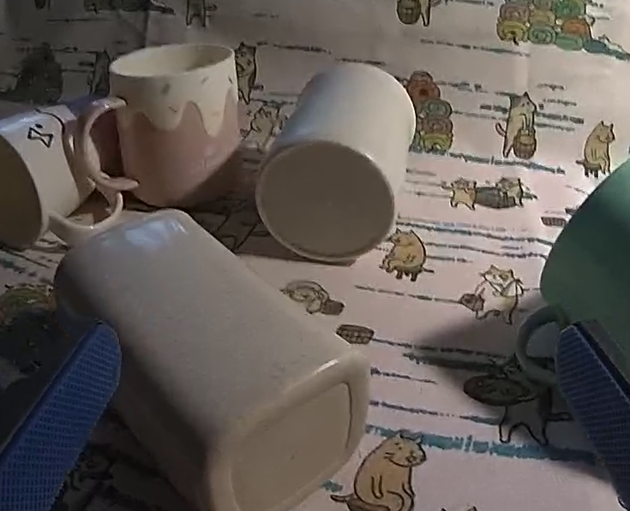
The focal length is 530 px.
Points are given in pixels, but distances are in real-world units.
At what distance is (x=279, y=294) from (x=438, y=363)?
0.093 m

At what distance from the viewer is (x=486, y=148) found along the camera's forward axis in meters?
0.385

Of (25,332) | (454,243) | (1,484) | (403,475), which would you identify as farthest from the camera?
(454,243)

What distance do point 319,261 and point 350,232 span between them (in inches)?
1.07

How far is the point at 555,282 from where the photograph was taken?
7.96 inches

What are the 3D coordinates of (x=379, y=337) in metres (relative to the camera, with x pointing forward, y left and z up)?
(0.239, -0.029, -0.038)

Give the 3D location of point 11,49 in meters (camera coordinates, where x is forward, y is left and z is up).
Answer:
(0.492, 0.349, 0.218)

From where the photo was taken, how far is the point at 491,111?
0.380 meters

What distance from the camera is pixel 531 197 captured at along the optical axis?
33.6cm

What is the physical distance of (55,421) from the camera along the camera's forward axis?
84 millimetres

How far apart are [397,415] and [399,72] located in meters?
0.283

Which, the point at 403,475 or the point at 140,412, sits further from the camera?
the point at 403,475

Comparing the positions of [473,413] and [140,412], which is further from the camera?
[473,413]

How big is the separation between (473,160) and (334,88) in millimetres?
142

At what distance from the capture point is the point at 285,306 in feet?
0.531

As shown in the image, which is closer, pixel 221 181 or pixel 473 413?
pixel 473 413

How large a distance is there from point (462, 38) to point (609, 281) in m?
0.255

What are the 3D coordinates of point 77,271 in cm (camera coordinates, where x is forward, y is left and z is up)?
(17.1, 8.2, -0.8)

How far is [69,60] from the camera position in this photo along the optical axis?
0.475m

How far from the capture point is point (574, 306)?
198 mm

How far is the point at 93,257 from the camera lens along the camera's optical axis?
0.572 ft

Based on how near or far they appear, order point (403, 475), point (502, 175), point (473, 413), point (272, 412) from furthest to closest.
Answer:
point (502, 175), point (473, 413), point (403, 475), point (272, 412)
